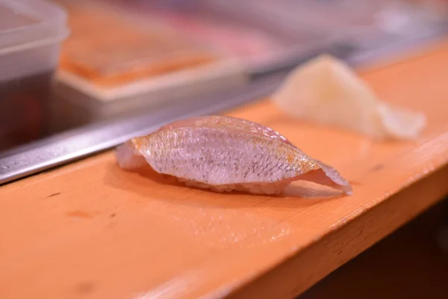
**Does the nigiri sushi at (227, 155) surpass 1.4 cm in width? Answer in JSON.**
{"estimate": true}

**What would a ruler say the nigiri sushi at (227, 155) is, lengthwise in centimetres? Answer in JSON.**
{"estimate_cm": 8.0}

**I'd like the distance from the camera to the nigiri sushi at (227, 155). (Unit: centimetres) Answer in JSON.**
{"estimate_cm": 25.7}

